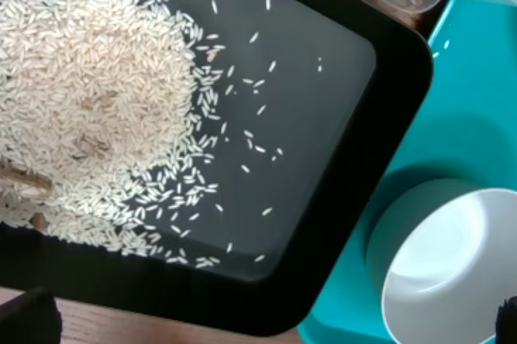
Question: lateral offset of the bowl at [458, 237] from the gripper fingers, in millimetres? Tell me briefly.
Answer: Around 127 millimetres to the right.

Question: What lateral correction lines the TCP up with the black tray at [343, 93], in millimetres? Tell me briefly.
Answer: Roughly 37 millimetres to the right.

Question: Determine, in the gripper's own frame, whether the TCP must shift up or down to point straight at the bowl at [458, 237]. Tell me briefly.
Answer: It's down in the gripper's frame.

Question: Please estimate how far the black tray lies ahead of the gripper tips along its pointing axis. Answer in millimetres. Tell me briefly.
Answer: Looks like 185 millimetres.

